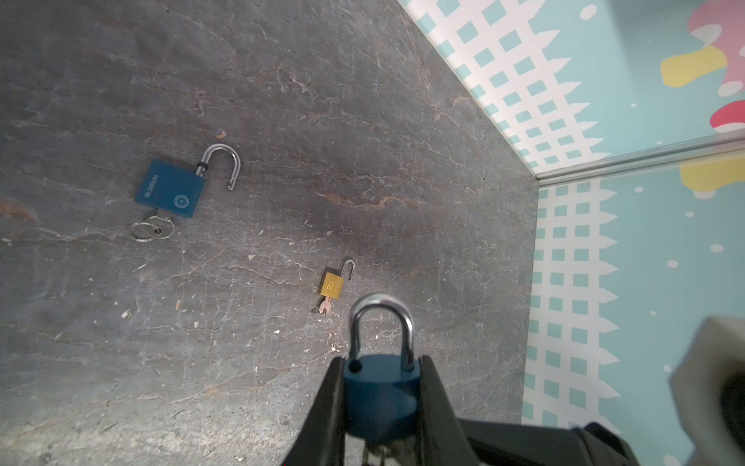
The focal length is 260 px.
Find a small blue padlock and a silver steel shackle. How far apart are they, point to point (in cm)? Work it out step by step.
Small blue padlock: at (381, 377), depth ≈ 8.0 cm
Silver steel shackle: at (366, 301), depth ≈ 8.7 cm
Difference across the image ≈ 2.0 cm
Depth difference = 8.7 − 8.0 = 0.7 cm
Total distance = √(difference across the image² + depth difference²) = √(2.0² + 0.7²) = 2.1 cm
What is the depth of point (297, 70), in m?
0.301
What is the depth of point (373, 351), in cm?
34.0
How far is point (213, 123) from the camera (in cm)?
24.4
